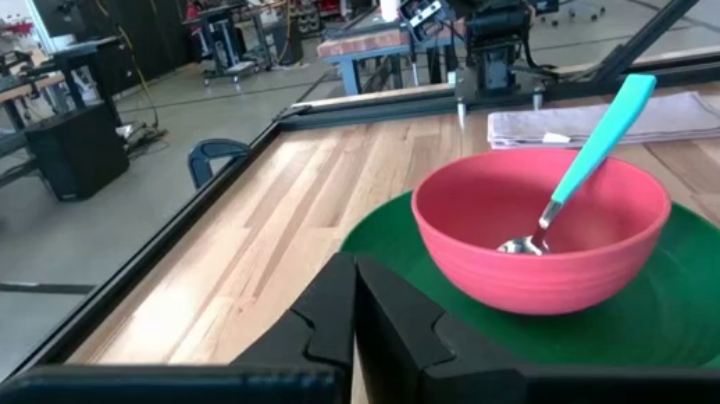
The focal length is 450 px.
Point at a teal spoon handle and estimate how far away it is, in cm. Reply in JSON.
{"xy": [635, 92], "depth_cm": 28.7}
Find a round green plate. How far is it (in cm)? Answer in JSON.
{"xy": [674, 321], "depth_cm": 25.9}
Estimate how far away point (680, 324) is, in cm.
25.5
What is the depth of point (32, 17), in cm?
352.9
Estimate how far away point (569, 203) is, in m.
0.331
